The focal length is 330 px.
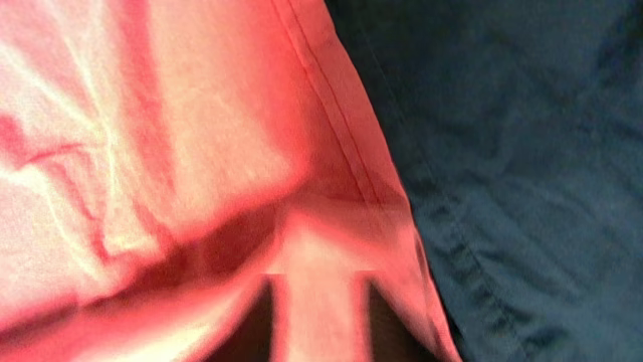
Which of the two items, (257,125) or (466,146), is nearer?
(466,146)

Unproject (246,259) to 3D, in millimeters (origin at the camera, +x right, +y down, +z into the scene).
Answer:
(-36, 40, 162)

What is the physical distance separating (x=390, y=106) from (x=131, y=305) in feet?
0.56

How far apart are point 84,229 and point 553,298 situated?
0.23 m

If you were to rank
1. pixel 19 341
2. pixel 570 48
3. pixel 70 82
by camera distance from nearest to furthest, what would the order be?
pixel 570 48
pixel 70 82
pixel 19 341

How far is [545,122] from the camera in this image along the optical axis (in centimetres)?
12.9

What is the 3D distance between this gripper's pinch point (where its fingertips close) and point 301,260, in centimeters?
5.8

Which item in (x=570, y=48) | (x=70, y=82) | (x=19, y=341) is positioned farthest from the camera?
(x=19, y=341)

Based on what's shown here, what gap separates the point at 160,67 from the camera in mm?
157

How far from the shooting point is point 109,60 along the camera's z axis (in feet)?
0.52

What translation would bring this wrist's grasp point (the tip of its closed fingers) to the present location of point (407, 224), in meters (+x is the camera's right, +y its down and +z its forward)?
(0.038, -0.015, 0.046)

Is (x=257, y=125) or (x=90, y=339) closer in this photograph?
(x=257, y=125)

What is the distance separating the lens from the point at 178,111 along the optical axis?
0.16 metres

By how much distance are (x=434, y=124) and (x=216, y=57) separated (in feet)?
0.34

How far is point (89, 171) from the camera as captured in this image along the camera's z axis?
0.17 metres

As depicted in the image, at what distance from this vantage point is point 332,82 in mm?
145

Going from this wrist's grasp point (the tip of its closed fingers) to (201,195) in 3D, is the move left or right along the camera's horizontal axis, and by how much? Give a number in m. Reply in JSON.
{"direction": "left", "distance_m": 0.059}

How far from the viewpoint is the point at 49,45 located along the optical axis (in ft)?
0.53

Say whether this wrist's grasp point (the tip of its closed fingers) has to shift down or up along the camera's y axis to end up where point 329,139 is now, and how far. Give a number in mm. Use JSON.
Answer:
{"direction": "up", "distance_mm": 53}

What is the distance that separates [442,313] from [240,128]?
12.3cm

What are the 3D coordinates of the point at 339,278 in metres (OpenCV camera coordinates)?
(0.009, 0.044, 0.147)

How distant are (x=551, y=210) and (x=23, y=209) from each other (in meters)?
0.26

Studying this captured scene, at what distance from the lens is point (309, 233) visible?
149mm

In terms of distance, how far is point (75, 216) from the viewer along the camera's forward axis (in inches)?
6.83

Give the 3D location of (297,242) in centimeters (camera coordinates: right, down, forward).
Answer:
(-1.0, 3.0, 15.2)

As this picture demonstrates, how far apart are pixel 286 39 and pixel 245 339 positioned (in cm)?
12.8

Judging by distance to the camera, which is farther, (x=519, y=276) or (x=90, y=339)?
(x=90, y=339)
